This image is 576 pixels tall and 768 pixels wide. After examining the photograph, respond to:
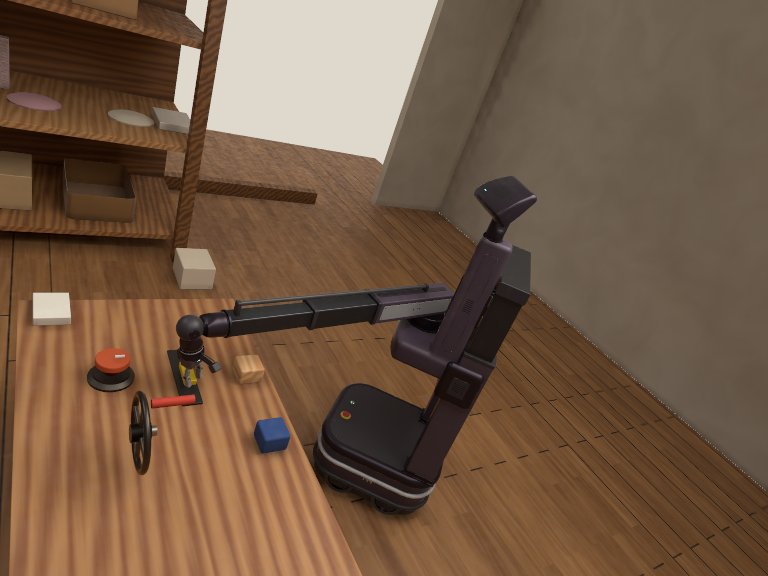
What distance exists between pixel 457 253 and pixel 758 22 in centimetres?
288.1

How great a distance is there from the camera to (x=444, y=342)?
1899 mm

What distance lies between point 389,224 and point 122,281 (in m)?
2.82

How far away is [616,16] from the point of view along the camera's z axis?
14.180ft

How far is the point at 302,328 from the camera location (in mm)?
3299

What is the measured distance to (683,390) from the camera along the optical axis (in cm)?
386.7

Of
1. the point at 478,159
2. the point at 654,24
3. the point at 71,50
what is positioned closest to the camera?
the point at 71,50

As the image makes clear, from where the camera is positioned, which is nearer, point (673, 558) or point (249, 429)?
point (249, 429)

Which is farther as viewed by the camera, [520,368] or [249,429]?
[520,368]

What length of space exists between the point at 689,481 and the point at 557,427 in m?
0.88

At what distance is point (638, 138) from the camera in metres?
4.16

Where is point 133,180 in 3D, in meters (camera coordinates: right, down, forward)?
(-1.872, -0.803, 3.890)

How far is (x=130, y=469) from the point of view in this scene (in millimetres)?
1297

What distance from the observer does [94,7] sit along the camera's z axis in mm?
2675

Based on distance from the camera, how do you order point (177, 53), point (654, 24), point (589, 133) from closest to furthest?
1. point (177, 53)
2. point (654, 24)
3. point (589, 133)

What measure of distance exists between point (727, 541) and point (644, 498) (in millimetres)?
474

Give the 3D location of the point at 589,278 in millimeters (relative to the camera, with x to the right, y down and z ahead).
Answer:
(1785, -83, 4521)

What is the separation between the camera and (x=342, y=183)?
19.530ft

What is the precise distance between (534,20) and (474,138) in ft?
4.10

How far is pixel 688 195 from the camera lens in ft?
12.61

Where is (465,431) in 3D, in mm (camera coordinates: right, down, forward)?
(464, 816, 2962)

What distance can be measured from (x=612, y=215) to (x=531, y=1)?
2340 mm

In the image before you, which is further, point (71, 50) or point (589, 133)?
point (589, 133)
